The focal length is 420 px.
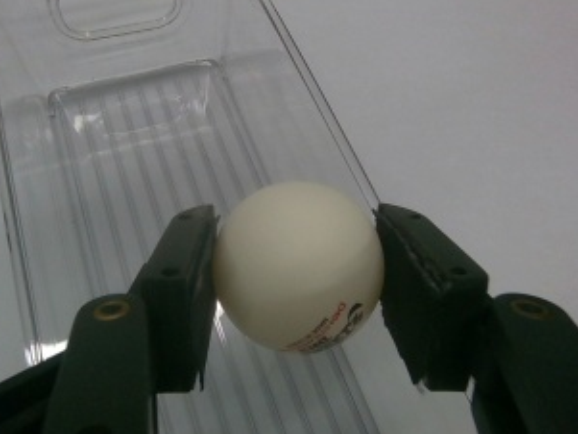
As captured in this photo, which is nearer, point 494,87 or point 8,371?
point 8,371

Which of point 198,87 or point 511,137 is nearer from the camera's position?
point 198,87

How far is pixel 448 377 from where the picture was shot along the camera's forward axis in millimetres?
71

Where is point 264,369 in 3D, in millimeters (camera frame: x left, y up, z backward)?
(11, -63, -172)

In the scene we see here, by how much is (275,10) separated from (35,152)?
15.9 centimetres

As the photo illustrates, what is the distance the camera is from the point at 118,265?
17.8 centimetres

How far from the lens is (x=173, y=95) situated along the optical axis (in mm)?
216

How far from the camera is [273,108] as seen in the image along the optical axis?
0.224 meters

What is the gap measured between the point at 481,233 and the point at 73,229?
19.6cm

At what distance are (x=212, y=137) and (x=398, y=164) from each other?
0.098m

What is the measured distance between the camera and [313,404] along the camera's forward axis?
17.0 cm

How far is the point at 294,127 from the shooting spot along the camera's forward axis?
0.727 feet

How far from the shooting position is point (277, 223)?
7.8cm

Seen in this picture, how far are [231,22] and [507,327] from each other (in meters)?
0.234

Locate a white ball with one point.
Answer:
(296, 264)

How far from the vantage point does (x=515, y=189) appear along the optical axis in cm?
23.1

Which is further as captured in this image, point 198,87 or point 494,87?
point 494,87

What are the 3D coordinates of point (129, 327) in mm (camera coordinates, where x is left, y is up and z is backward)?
(26, -18, -66)
